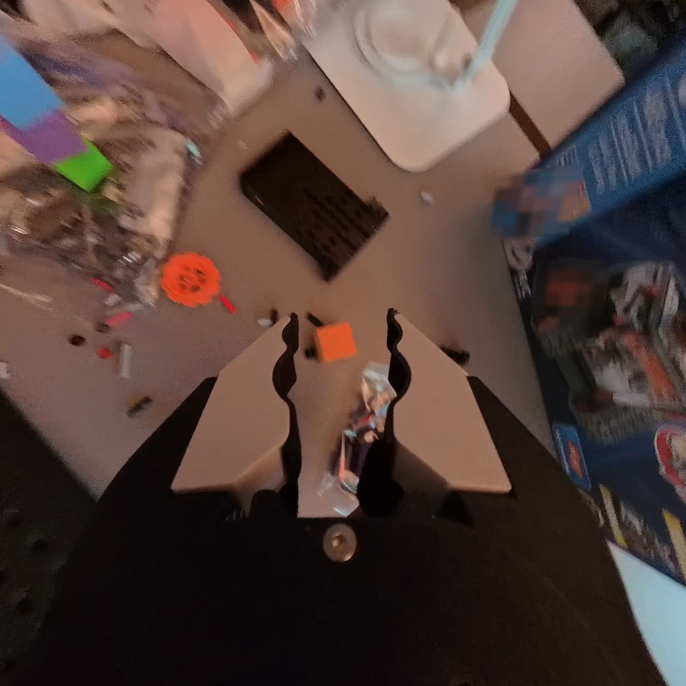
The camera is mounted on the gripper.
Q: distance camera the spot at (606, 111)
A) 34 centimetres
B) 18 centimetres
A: B)
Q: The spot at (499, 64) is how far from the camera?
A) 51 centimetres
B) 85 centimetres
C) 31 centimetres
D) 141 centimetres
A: C)
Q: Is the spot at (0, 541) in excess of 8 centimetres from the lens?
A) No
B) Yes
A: B)
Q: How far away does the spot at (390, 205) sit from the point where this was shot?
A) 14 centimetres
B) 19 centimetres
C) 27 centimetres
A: C)
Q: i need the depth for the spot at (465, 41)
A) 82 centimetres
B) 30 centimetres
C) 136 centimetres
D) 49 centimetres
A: B)
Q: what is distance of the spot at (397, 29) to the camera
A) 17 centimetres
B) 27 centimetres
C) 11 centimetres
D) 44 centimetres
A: B)
